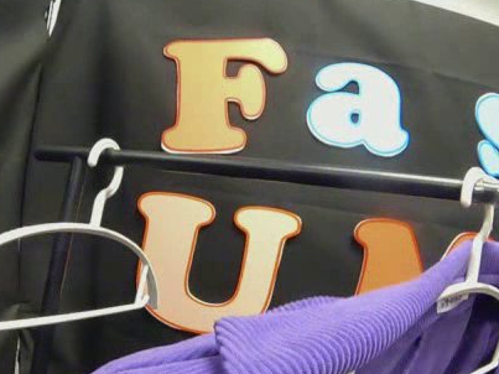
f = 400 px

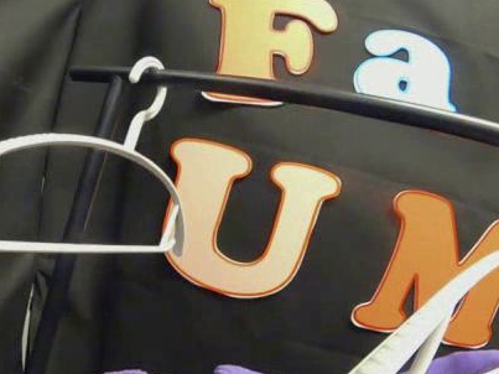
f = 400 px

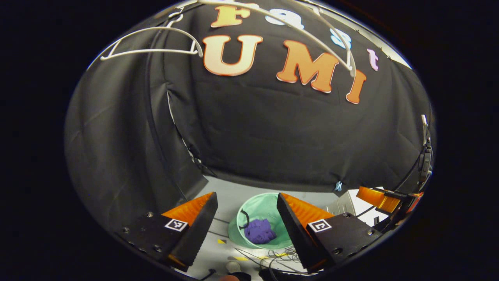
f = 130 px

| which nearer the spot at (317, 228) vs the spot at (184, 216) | The spot at (317, 228). |
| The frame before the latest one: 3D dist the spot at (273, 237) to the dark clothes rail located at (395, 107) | 0.475 m. |
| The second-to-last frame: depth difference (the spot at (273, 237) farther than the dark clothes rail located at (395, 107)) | 0.441 m. |
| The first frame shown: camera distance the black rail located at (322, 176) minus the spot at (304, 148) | -0.548 m. |
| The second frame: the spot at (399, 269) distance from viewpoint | 0.686 m. |
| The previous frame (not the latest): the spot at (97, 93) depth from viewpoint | 0.854 m. |
